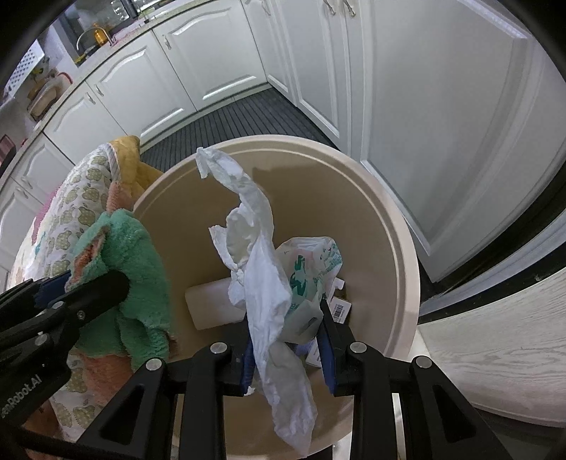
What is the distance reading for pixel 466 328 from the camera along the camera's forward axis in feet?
0.934

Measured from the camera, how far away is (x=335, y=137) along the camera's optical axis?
0.661 m

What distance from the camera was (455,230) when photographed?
320 mm

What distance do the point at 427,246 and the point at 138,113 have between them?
1.495 m

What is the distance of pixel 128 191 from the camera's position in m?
0.178

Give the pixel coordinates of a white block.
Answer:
(212, 304)

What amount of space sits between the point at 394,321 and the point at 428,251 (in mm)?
428

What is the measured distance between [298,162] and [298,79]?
29.73 inches

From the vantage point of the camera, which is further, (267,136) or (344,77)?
(344,77)

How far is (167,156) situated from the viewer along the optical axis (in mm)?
986

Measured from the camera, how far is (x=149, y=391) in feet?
0.154

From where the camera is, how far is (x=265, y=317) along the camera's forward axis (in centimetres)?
7.1

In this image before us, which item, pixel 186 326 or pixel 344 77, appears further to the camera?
pixel 344 77

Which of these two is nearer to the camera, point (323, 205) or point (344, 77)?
point (323, 205)

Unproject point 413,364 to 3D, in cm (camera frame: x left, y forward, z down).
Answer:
(-4.6, 6.2, 4.1)

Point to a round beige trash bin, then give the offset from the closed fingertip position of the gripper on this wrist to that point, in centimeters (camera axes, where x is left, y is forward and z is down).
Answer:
[407,255], offset (-7.3, -1.0, -3.5)

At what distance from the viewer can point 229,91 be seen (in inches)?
39.66

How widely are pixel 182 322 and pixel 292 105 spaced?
1071 millimetres

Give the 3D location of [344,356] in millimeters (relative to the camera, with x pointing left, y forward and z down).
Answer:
(-22, 73, 39)
